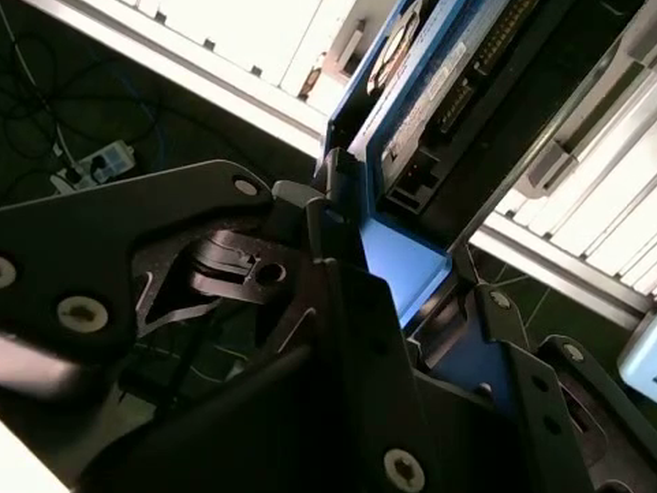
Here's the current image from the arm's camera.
1. How much extra depth does the surface at (600, 302) have over the surface at (456, 462)?
[A] 41 cm [B] 68 cm [C] 112 cm
A
2. Estimate how far from the lens the surface at (268, 47) is.
[A] 29 cm [B] 41 cm
B
3. So how far away from us is the surface at (176, 90) in this picture?
[A] 66 cm [B] 490 cm [C] 250 cm [D] 128 cm
D
